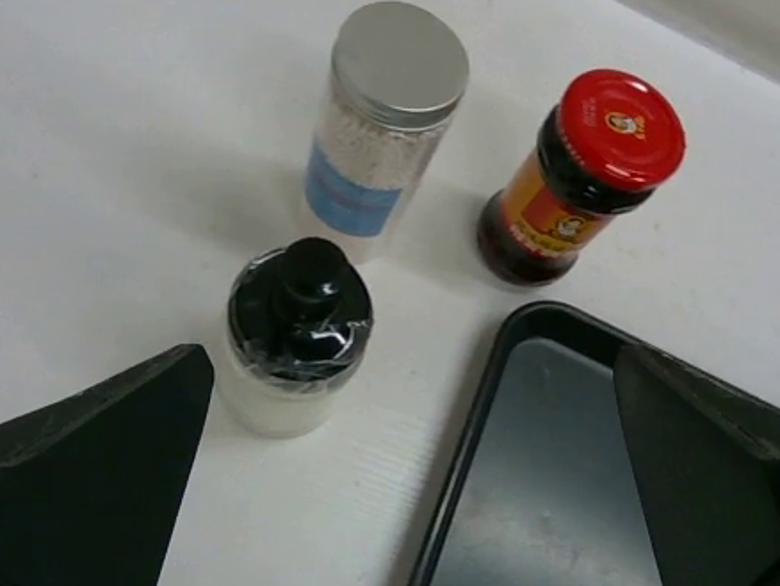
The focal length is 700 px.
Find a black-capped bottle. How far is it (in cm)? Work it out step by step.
Position in the image: (298, 337)
Endpoints: (226, 314), (361, 359)
Size in the image = sqrt((361 - 226)^2 + (359 - 314)^2) = 142 px
Actual size: about 5.6 cm
Distance = focal length * actual size / size in the image = 700 * 5.6 / 142 = 27.6 cm
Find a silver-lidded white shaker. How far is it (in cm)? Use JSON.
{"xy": [394, 114], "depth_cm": 28.5}
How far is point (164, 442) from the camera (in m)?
0.129
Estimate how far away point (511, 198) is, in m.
0.392
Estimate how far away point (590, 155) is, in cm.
32.2
